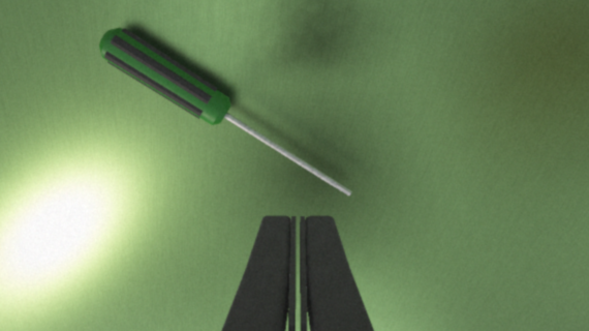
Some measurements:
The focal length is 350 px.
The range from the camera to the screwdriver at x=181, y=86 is 6.4 inches.
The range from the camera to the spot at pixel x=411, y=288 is 9.6 inches.
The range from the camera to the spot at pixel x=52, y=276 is 10.1 inches.
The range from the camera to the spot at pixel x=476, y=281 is 9.3 inches.
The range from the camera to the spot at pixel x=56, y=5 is 6.5 inches.
